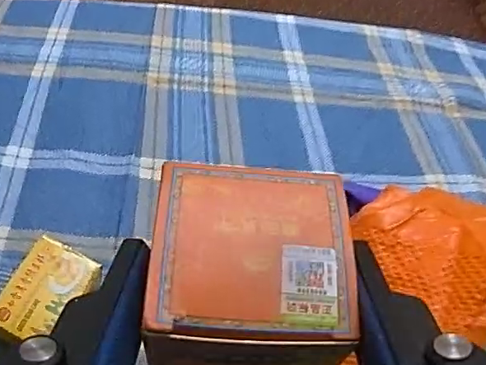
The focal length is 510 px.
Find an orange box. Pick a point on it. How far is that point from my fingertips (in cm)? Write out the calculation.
Where the fingertips would meet: at (250, 254), depth: about 13.1 cm
Orange box: at (250, 300), depth: about 9.5 cm
Forward = object depth - fingertip depth = 9.5 - 13.1 = -3.6 cm
Right of the fingertips: about 0.0 cm
Down from the fingertips: about 0.0 cm
Distance = sqrt(forward^2 + right^2 + down^2) = sqrt((-3.6)^2 + 0.0^2 + 0.0^2) = 3.6 cm
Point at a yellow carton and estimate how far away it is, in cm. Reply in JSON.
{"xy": [53, 274], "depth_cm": 16.8}
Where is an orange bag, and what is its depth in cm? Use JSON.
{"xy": [452, 252], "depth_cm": 16.0}
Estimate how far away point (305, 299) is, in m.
0.096
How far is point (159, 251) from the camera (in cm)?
10.1
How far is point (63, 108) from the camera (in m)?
0.254
